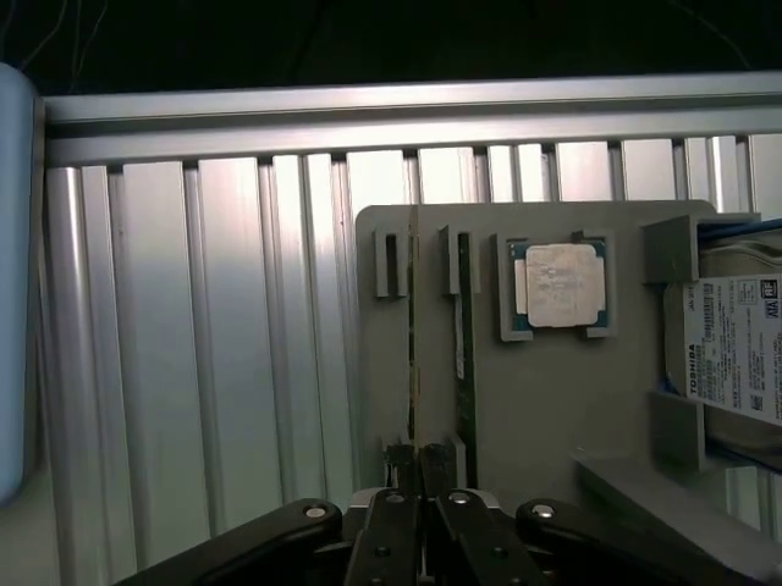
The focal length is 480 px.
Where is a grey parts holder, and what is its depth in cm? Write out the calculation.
Position in the image: (557, 396)
Edge pixels: (361, 355), (661, 353)
Size in pixels = √((661 - 361)² + (355 - 353)²) = 300 px
True size ≈ 16.8 cm
Depth = focal length · true size / size in pixels = 480 · 16.8 / 300 = 26.9 cm
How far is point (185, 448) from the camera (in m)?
0.256
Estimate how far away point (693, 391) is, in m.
0.241
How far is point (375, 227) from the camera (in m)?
0.250
